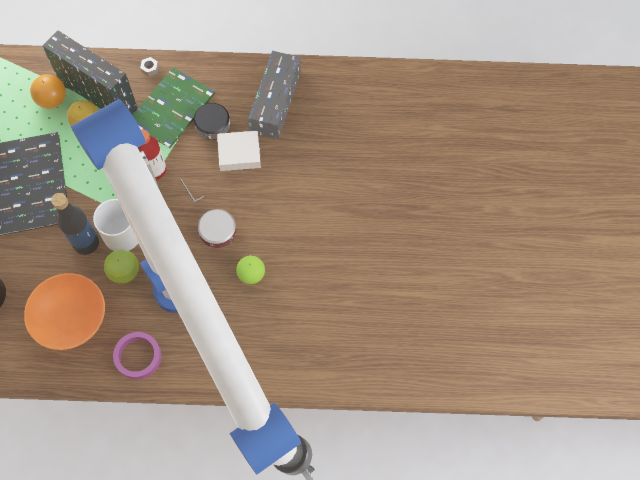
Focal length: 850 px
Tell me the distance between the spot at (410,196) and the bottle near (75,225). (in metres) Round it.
0.8 m.

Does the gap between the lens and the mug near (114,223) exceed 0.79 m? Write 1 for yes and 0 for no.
1

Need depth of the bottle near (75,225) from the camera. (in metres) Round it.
1.8 m.

